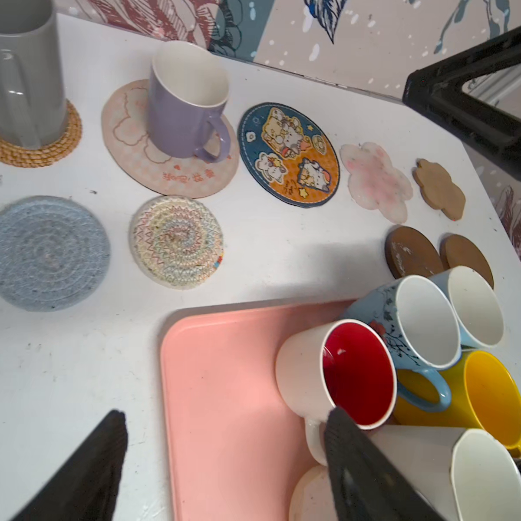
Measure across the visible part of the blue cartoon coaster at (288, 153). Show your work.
Real span ~ 17.8 cm
Edge pixels: (247, 110), (329, 198)
Span in pixels = sqrt((329 - 247)**2 + (198 - 110)**2) = 120 px
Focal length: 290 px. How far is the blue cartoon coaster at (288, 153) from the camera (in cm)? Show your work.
Depth = focal length * real span / span in pixels = 290 * 17.8 / 120 = 43.0 cm
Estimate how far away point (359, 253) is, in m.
0.430
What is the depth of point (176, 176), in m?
0.362
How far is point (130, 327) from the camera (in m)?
0.282
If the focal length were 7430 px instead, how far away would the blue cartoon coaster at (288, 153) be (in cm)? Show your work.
Depth = focal length * real span / span in pixels = 7430 * 17.8 / 120 = 1102.1 cm
